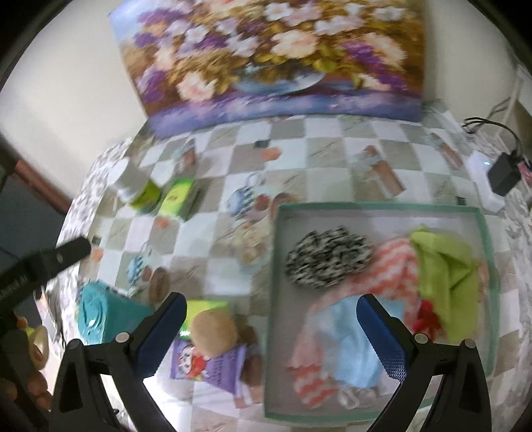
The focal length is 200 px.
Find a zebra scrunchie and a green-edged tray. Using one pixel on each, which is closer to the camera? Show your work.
Zebra scrunchie: pixel (329, 259), depth ≈ 18.4 cm
Green-edged tray: pixel (376, 208), depth ≈ 21.3 cm
Comparison: 18.4 < 21.3
Closer to the camera: zebra scrunchie
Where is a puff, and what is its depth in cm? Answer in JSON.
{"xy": [214, 329], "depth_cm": 17.8}
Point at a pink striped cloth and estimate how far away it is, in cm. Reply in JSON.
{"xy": [382, 266], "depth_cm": 17.9}
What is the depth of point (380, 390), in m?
0.147
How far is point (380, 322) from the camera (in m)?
0.076
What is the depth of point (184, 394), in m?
0.183
